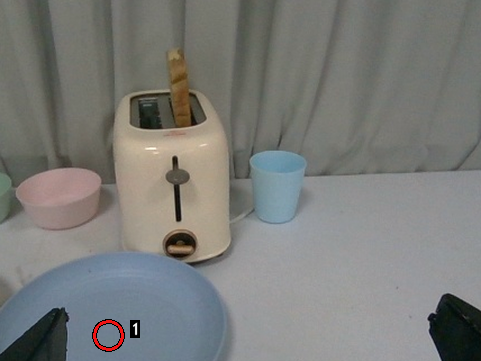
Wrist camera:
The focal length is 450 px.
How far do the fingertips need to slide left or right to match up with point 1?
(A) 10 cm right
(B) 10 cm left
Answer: (B)
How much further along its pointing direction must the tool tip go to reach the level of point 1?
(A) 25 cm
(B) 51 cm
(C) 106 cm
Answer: (A)
